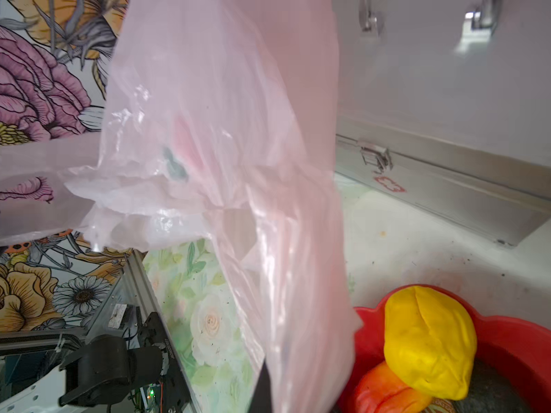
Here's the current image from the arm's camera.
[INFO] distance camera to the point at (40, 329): 59.7 centimeters
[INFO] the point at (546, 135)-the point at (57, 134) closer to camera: The point at (546, 135)
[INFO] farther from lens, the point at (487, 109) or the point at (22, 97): The point at (22, 97)
